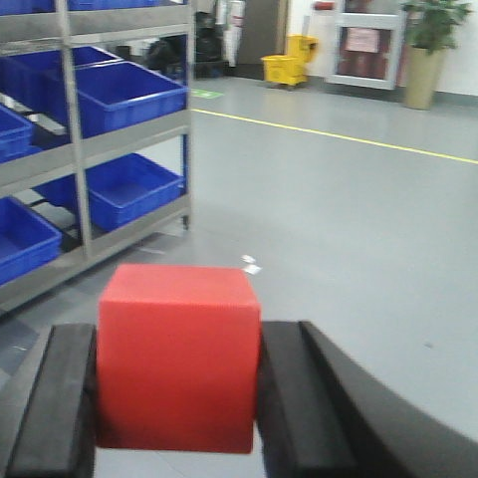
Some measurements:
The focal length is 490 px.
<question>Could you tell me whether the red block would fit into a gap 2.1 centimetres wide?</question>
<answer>No</answer>
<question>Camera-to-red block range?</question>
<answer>Around 9.7 centimetres</answer>
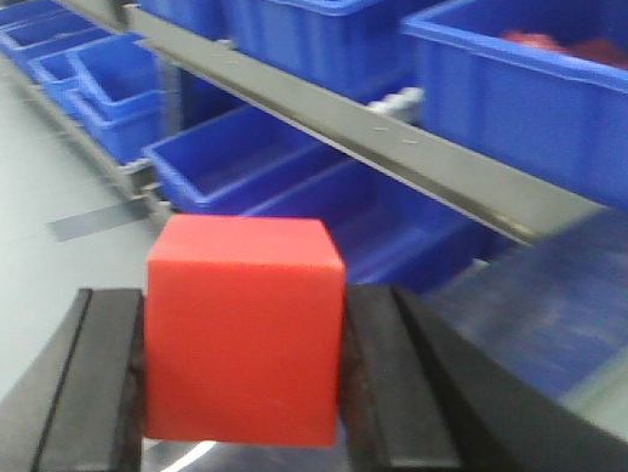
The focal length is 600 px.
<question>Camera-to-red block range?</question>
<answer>Around 10.6 centimetres</answer>
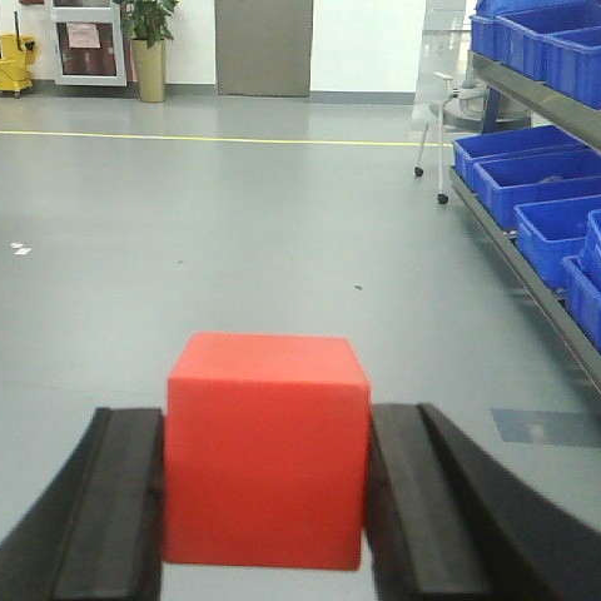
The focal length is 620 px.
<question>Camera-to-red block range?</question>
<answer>Around 10.2 centimetres</answer>
